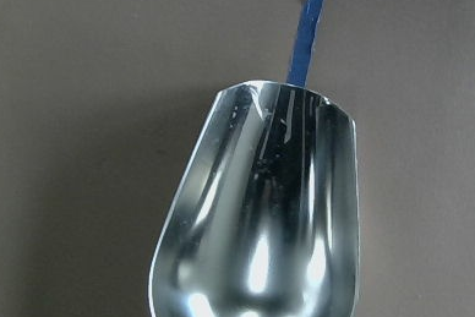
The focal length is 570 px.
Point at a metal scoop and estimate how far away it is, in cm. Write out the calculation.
Position in the image: (255, 271)
Edges: (160, 238), (356, 291)
Span in the image = sqrt((356 - 160)**2 + (291 - 238)**2) = 203 px
Real span ~ 9.7 cm
Depth = focal length * real span / span in the image = 570 * 9.7 / 203 = 27.2 cm
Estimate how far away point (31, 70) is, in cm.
29.7
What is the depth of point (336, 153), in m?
0.284
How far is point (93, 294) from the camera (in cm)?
30.4
